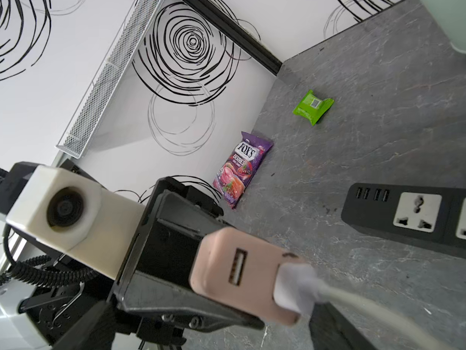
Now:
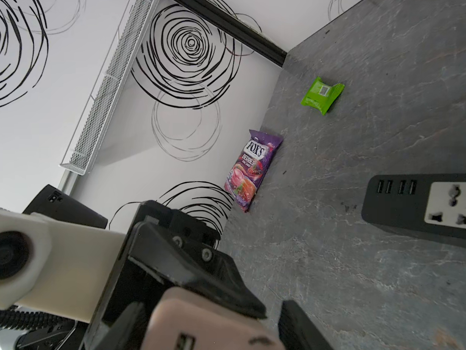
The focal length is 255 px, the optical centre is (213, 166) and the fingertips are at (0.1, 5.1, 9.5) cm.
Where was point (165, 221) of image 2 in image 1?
[182, 194]
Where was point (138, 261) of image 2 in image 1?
[167, 221]
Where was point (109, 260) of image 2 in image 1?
[132, 226]
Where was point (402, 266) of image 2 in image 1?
[371, 262]
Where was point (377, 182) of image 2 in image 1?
[356, 189]
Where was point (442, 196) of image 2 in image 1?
[409, 204]
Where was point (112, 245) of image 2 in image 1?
[136, 213]
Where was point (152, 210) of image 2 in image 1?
[170, 185]
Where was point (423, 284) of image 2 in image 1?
[387, 277]
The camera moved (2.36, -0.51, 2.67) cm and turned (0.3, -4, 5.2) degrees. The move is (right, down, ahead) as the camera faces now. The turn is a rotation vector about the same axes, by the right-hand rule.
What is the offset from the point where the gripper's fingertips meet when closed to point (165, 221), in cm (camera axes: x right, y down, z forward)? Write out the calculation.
Same point in image 1: (182, 194)
Lens distortion: small
Corrected for the turn = (182, 194) rotated by (-0.3, 4, -5.2) degrees = (203, 197)
Disparity in x = 203 − 165 = 38 px
Pixels from centre = 203 − 213 = -10 px
Depth = (focal length × move right − pixels from centre × move ahead) ÷ disparity = (255 × 2.36 − (-10) × 2.67) ÷ 38 = (601.8 − (-26.7)) ÷ 38 = 628.5 ÷ 38 = 16.5 cm
Right of the camera ≈ -3.2 cm
Down from the camera ≈ 3.3 cm
From the fingertips = (right, down, depth) − fingertips = (-3.2, 3.3, 16.5) − (0.1, 5.1, 9.5) = (-3.3, -1.8, 7.0) cm
Between the fingers? no
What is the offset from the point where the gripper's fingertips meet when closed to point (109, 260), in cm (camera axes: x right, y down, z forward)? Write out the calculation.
Same point in image 1: (132, 226)
Lens distortion: small
Corrected for the turn = (132, 226) rotated by (-0.3, 4, -5.2) degrees = (157, 232)
Disparity in x = 157 − 109 = 48 px
Pixels from centre = 157 − 213 = -56 px
Depth = (focal length × move right − pixels from centre × move ahead) ÷ disparity = (255 × 2.36 − (-56) × 2.67) ÷ 48 = (601.8 − (-149.52)) ÷ 48 = 751.32 ÷ 48 = 15.7 cm
Right of the camera ≈ -6.5 cm
Down from the camera ≈ 5.4 cm
From the fingertips = (right, down, depth) − fingertips = (-6.5, 5.4, 15.7) − (0.1, 5.1, 9.5) = (-6.6, 0.3, 6.2) cm
Between the fingers? no
